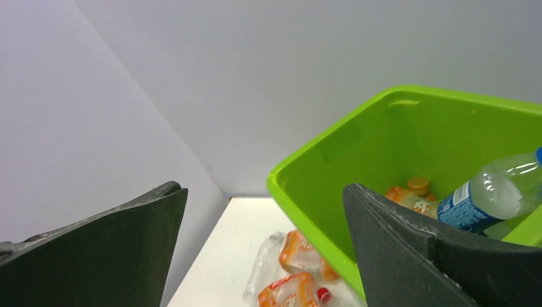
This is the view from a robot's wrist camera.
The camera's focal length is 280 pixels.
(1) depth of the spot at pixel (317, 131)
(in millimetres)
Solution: Looks like 718 millimetres.
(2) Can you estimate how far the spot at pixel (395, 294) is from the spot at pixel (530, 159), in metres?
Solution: Approximately 0.313 metres.
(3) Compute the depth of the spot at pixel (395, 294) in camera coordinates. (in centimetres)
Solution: I'd say 9.0 centimetres.
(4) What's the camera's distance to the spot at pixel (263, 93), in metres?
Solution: Somewhere near 0.702 metres.
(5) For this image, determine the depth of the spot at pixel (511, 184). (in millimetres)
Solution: I'd estimate 285 millimetres.
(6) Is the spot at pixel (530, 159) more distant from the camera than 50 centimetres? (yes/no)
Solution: no
